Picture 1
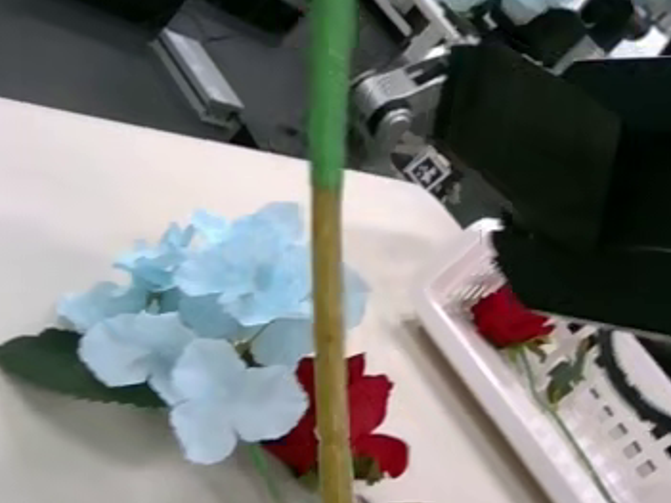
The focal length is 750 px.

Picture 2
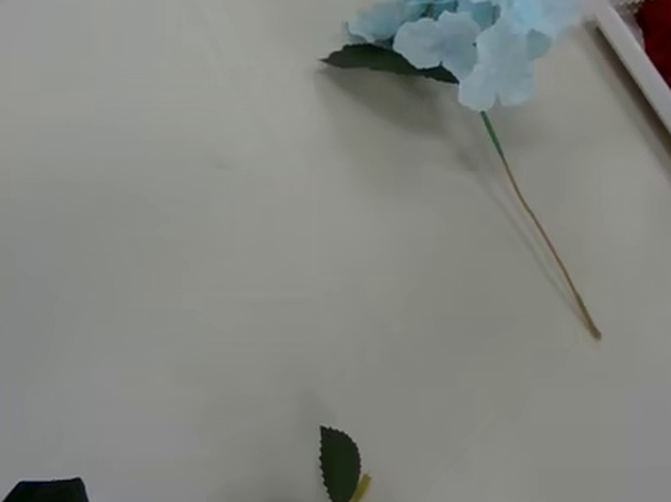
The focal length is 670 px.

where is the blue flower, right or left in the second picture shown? right
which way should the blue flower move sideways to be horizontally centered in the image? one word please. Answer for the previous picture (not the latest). right
